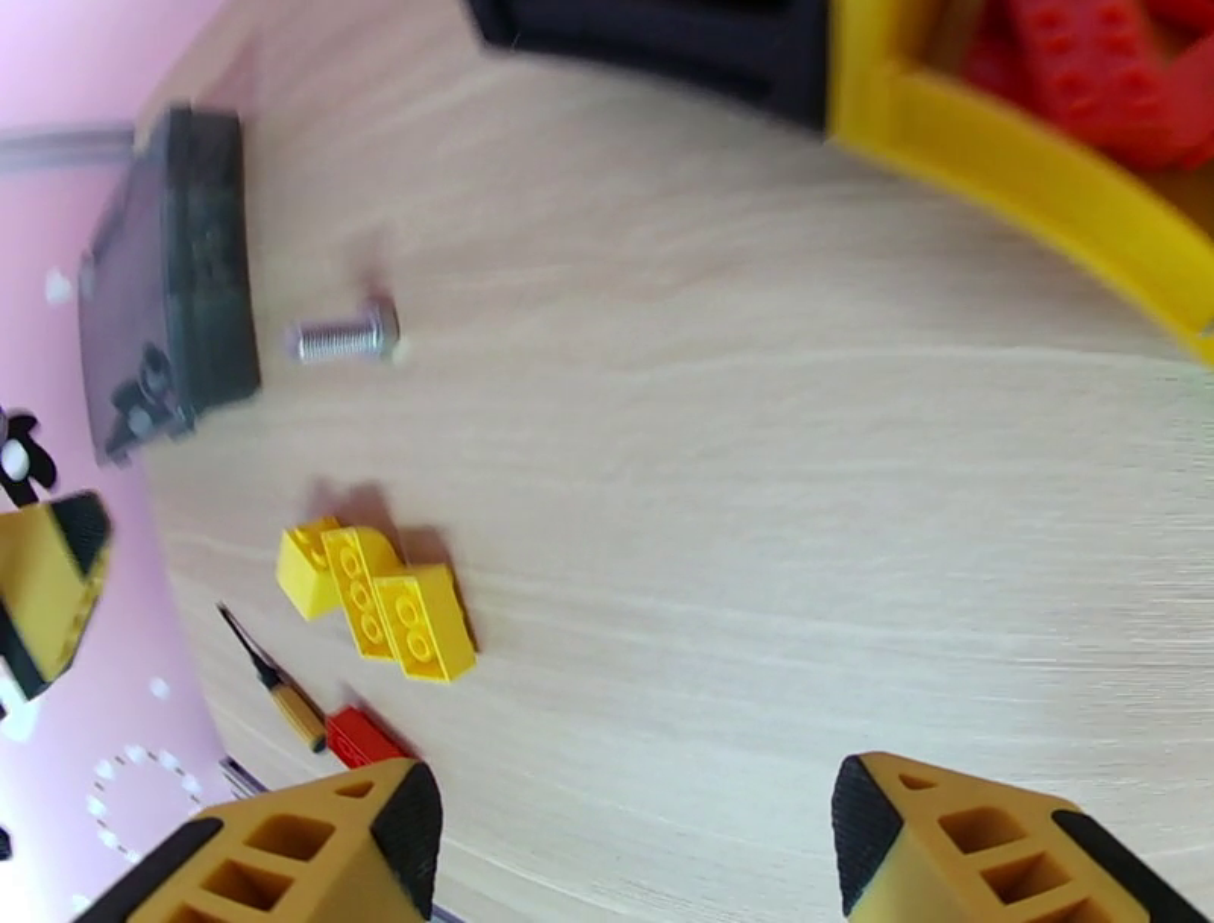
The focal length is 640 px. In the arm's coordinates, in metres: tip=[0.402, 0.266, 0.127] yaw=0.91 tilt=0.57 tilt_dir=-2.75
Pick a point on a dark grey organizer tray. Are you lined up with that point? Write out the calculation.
Dark grey organizer tray: pixel (167, 274)
Where the gripper would land: (818, 564)
Error right in the image ≈ -0.319 m
Error up in the image ≈ 0.123 m
Image right, in the arm's axes = (cos(yaw), sin(yaw)) = (cos(0.91), sin(0.91)) = (0.614, 0.790)
Image up, in the arm's axes = (-sin(yaw), cos(yaw)) = (-0.790, 0.614)
Move = error right × image right + error up × image up = -0.319 × (0.614, 0.790) + 0.123 × (-0.790, 0.614) = (-0.293, -0.176) m
Target = tip + move = (0.402, 0.266) + (-0.293, -0.176) = (0.109, 0.090) m
Length of the move = √((-0.293)² + (-0.176)²) = 0.342 m
Lined up (within 0.02 m)? 0.342 ≥ 0.02, so no
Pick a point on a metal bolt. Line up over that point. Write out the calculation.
Metal bolt: pixel (346, 336)
Where the gripper would land: (818, 564)
Error right in the image ≈ -0.180 m
Error up in the image ≈ 0.074 m
Image right, in the arm's axes = (cos(yaw), sin(yaw)) = (cos(0.91), sin(0.91)) = (0.614, 0.790)
Image up, in the arm's axes = (-sin(yaw), cos(yaw)) = (-0.790, 0.614)
Move = error right × image right + error up × image up = -0.180 × (0.614, 0.790) + 0.074 × (-0.790, 0.614) = (-0.169, -0.097) m
Target = tip + move = (0.402, 0.266) + (-0.169, -0.097) = (0.233, 0.169) m
Length of the move = √((-0.169)² + (-0.097)²) = 0.195 m
Already lined up (within 0.02 m)? 0.195 ≥ 0.02, so no
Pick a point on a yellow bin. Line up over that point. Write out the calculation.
Yellow bin: pixel (1032, 152)
Where the gripper would land: (818, 564)
Error right in the image ≈ 0.058 m
Error up in the image ≈ 0.111 m
Image right, in the arm's axes = (cos(yaw), sin(yaw)) = (cos(0.91), sin(0.91)) = (0.614, 0.790)
Image up, in the arm's axes = (-sin(yaw), cos(yaw)) = (-0.790, 0.614)
Move = error right × image right + error up × image up = 0.058 × (0.614, 0.790) + 0.111 × (-0.790, 0.614) = (-0.052, 0.114) m
Target = tip + move = (0.402, 0.266) + (-0.052, 0.114) = (0.350, 0.380) m
Length of the move = √((-0.052)² + 0.114²) = 0.125 m
Already lined up (within 0.02 m)? 0.125 ≥ 0.02, so no
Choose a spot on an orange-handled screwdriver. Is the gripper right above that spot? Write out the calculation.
Orange-handled screwdriver: pixel (273, 683)
Where the gripper would land: (818, 564)
Error right in the image ≈ -0.355 m
Error up in the image ≈ -0.156 m
Image right, in the arm's axes = (cos(yaw), sin(yaw)) = (cos(0.91), sin(0.91)) = (0.614, 0.790)
Image up, in the arm's axes = (-sin(yaw), cos(yaw)) = (-0.790, 0.614)
Move = error right × image right + error up × image up = -0.355 × (0.614, 0.790) + (-0.156) × (-0.790, 0.614) = (-0.095, -0.376) m
Target = tip + move = (0.402, 0.266) + (-0.095, -0.376) = (0.307, -0.110) m
Length of the move = √((-0.095)² + (-0.376)²) = 0.388 m
Lined up (within 0.02 m)? 0.388 ≥ 0.02, so no
